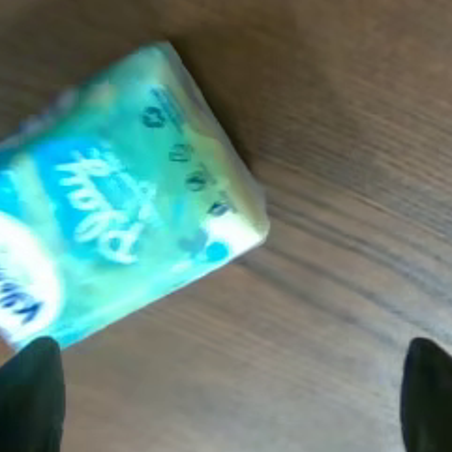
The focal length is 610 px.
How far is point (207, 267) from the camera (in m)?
0.140
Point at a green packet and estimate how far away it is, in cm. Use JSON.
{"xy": [105, 207], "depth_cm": 13.6}
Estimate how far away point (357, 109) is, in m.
0.160
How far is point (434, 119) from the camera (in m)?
0.159
